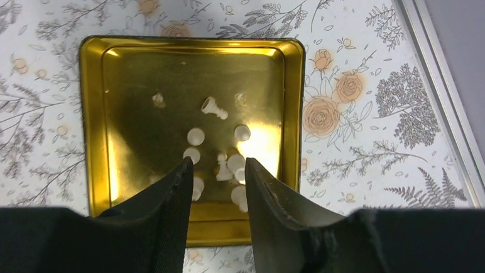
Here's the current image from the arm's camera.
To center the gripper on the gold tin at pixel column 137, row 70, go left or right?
Left.
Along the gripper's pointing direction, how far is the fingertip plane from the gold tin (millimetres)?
Around 119 mm.
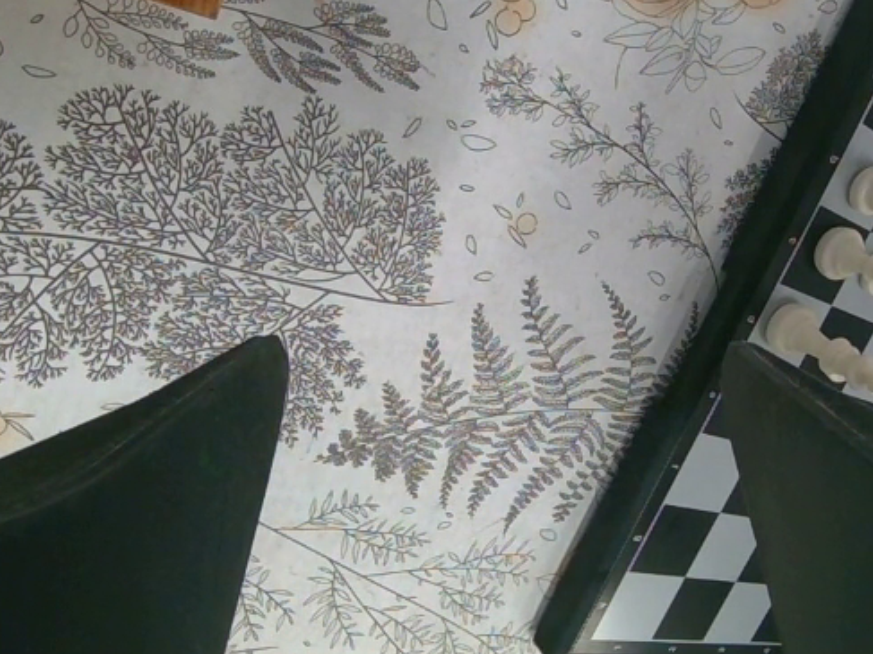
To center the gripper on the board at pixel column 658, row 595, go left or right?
Right.
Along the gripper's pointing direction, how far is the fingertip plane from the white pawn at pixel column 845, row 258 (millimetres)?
Around 98 mm.
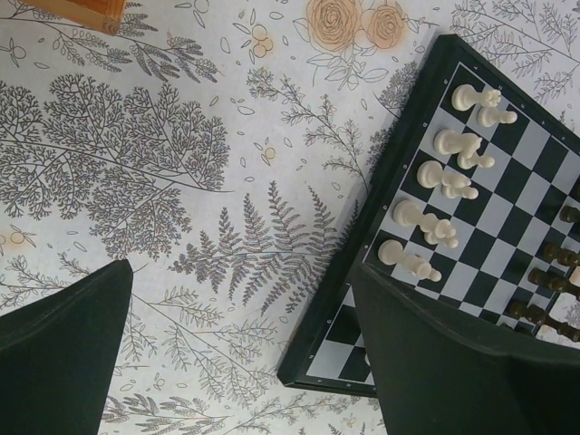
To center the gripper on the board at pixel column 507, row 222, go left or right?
Right.
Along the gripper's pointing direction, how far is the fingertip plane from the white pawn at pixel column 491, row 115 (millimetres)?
Around 158 mm.
